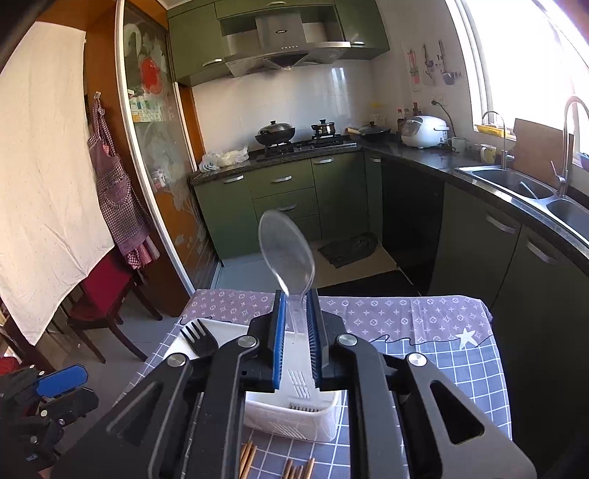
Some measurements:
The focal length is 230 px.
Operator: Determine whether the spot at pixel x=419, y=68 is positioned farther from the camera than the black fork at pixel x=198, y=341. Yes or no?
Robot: yes
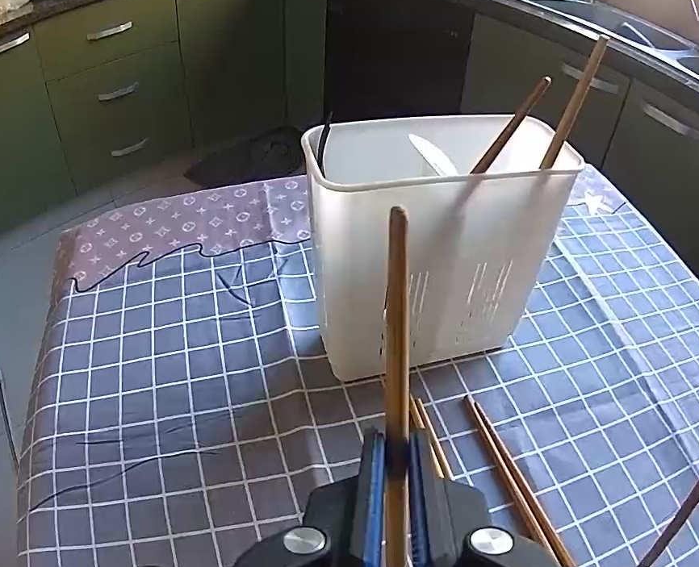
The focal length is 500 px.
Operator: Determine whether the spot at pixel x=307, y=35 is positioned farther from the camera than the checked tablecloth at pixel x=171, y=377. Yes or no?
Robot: yes
